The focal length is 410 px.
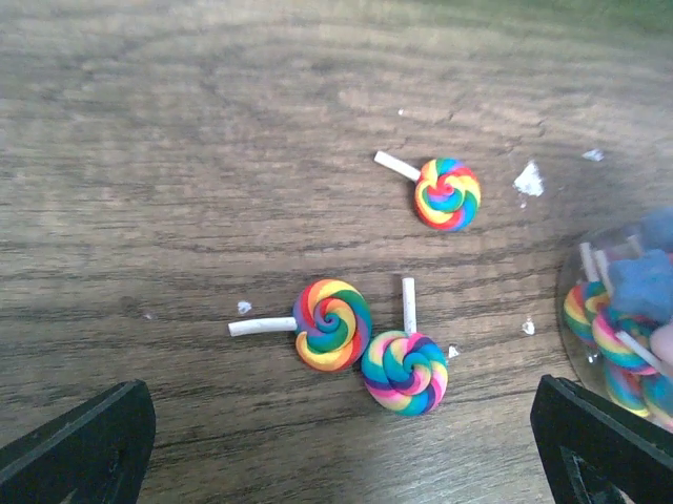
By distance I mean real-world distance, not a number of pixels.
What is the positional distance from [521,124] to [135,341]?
0.540 ft

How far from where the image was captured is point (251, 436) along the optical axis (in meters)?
0.109

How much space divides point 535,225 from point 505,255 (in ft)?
0.070

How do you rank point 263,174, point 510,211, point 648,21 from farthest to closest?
point 648,21, point 510,211, point 263,174

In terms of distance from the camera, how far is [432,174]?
142 mm

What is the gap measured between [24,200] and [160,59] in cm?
5.8

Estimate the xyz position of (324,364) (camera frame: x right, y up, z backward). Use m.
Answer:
(-0.005, -0.030, -0.115)

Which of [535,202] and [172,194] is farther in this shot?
[535,202]

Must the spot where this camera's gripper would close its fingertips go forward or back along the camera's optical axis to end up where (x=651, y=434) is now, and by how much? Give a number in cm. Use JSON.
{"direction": "back", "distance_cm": 3.1}

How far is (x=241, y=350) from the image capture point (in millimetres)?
114

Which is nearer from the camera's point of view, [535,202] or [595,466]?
[595,466]

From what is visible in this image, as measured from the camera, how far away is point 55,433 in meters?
0.070

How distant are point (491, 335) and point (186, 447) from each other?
10.0cm

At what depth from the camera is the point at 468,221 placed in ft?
0.468

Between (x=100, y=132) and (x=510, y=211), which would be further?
(x=510, y=211)

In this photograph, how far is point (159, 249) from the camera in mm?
114

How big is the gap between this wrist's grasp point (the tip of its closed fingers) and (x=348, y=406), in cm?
2.6

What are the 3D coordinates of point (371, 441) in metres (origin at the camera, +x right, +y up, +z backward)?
(0.009, -0.054, -0.119)

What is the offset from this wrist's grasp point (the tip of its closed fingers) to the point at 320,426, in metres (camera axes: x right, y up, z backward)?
(-0.006, -0.013, -0.020)

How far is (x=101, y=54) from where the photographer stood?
0.123 metres

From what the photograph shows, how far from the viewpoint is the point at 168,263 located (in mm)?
114

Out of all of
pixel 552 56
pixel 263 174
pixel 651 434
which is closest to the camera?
pixel 651 434

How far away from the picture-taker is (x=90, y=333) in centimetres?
10.4

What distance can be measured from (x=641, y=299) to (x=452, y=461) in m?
0.076

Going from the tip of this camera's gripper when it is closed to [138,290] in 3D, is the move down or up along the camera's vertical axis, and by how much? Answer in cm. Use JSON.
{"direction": "up", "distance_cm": 2.5}

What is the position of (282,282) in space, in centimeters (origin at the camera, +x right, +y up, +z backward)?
(-1.7, -0.8, -12.2)

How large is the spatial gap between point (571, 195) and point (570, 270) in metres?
0.035
